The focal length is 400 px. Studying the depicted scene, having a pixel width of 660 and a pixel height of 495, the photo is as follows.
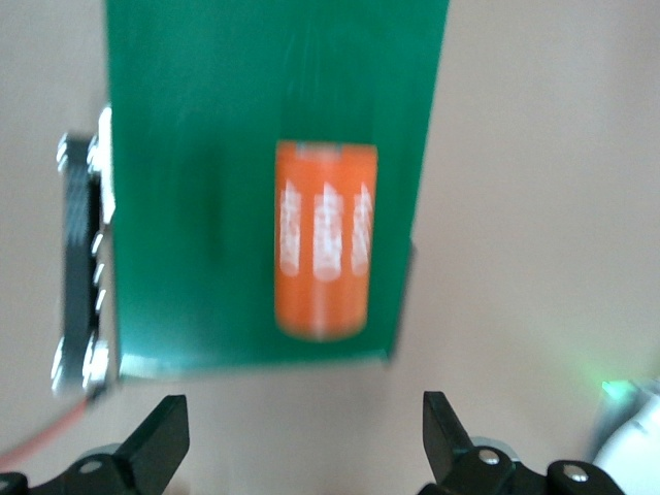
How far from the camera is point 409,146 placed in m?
0.20

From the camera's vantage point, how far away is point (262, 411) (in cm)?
31.0

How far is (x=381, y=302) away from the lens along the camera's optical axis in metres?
0.23

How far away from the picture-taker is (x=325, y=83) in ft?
0.60

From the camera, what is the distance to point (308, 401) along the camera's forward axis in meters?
0.32

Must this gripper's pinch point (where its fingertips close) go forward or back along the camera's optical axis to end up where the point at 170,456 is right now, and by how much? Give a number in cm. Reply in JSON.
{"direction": "back", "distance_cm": 3.0}

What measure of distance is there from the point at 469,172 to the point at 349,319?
16.9 centimetres

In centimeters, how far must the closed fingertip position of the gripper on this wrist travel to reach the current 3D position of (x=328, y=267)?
5.9

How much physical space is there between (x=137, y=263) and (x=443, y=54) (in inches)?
9.21

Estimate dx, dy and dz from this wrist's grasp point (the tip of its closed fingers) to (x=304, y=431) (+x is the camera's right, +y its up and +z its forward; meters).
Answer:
(-0.013, -0.085, 0.163)

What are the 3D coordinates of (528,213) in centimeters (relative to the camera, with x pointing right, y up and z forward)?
(16.2, 3.2, 33.0)

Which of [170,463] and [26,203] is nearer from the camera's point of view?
[170,463]

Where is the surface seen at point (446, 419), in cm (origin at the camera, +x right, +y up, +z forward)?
(3.6, -5.3, 12.6)

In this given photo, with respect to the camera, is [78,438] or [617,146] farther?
[617,146]

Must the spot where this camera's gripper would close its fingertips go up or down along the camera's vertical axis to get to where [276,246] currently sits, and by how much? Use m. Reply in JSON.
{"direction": "up", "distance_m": 0.065}

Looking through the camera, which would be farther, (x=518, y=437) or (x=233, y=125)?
(x=518, y=437)

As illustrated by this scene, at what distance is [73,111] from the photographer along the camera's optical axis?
0.22 metres

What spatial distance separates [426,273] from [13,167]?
0.28 meters

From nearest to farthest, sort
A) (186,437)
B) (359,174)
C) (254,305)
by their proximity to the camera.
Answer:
(186,437)
(359,174)
(254,305)

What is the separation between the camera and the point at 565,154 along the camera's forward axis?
1.062 feet

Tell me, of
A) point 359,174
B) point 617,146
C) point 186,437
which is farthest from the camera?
point 617,146

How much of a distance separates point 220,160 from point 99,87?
3.91 inches

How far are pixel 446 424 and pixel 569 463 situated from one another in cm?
3.4

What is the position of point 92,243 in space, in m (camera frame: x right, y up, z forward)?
(-0.118, 0.004, 0.194)

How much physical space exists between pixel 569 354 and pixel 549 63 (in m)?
0.27

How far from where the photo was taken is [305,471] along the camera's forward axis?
1.114 ft

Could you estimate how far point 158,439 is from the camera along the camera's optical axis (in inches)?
4.89
